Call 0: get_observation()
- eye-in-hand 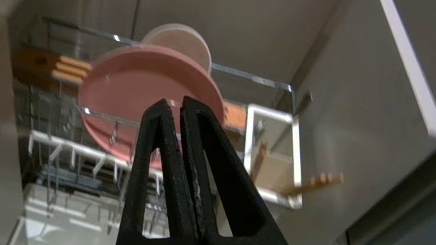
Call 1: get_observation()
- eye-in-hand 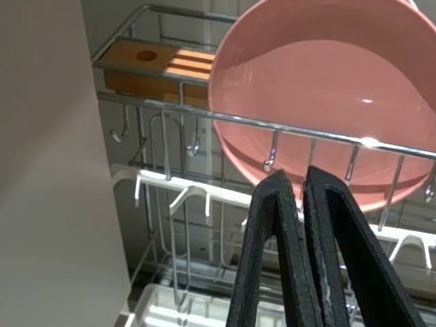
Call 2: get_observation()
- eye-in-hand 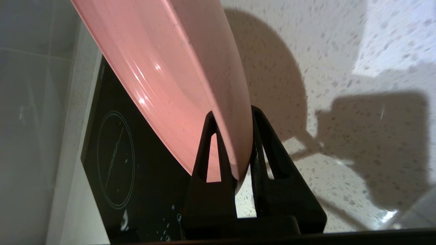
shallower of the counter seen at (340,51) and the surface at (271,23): The counter seen at (340,51)
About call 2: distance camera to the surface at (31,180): 691 mm
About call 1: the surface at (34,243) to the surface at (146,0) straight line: 413 mm
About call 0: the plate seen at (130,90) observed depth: 573 mm
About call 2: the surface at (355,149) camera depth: 153 mm
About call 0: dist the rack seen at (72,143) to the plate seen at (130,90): 131 mm
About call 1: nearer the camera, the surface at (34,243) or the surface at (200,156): The surface at (34,243)
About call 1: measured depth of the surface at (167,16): 656 mm
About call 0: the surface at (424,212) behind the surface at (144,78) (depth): 462 mm
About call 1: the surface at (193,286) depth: 820 mm
